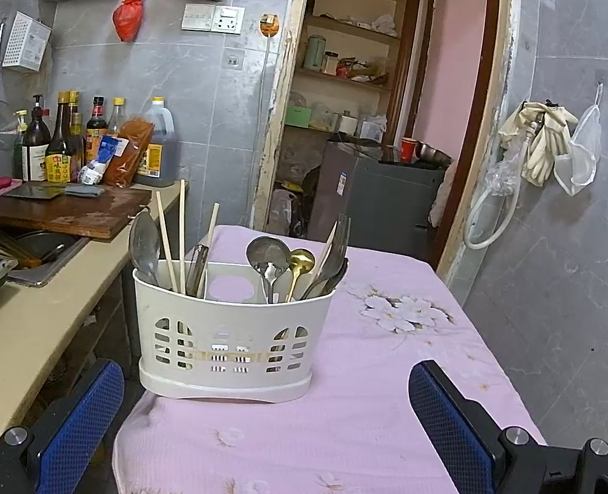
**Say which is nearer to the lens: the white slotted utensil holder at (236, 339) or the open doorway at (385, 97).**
white slotted utensil holder

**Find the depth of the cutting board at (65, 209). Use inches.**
22.6

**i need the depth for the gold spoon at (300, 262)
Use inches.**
13.9

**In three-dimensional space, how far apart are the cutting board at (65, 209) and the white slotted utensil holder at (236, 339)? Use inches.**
20.9

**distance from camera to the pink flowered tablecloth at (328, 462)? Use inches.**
10.6

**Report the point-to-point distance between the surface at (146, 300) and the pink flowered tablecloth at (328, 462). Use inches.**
8.7

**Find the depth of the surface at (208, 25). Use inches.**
31.5

